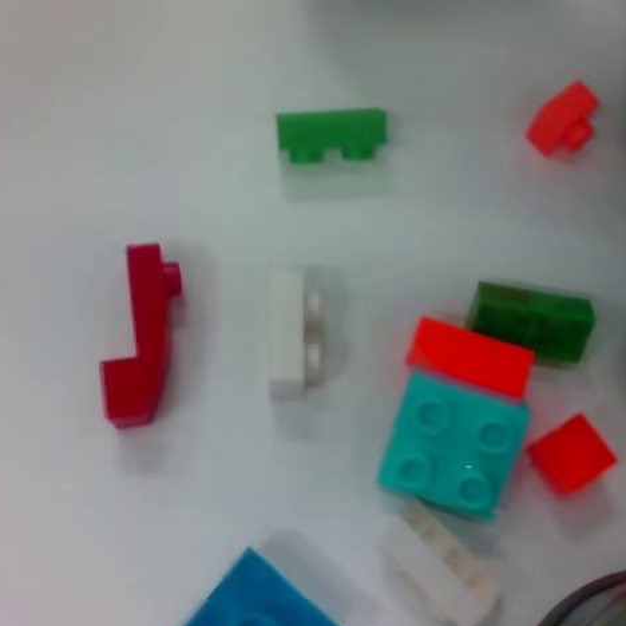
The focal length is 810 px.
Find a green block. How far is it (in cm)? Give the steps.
Position in the image: (553, 324)
Edges: (469, 314), (591, 334)
Apparent size = √((591 - 469)² + (334 - 314)²) = 124 px
Real size ≈ 3.3 cm
Distance = focal length · real size / apparent size = 810 · 3.3 / 124 = 21.6 cm
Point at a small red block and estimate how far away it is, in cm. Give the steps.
Position in the image: (570, 455)
Edges: (544, 475), (598, 435)
Apparent size = √((598 - 544)² + (475 - 435)²) = 67 px
Real size ≈ 1.8 cm
Distance = focal length · real size / apparent size = 810 · 1.8 / 67 = 21.8 cm
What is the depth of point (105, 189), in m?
0.243
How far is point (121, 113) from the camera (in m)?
0.251
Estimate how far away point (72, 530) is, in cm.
21.4
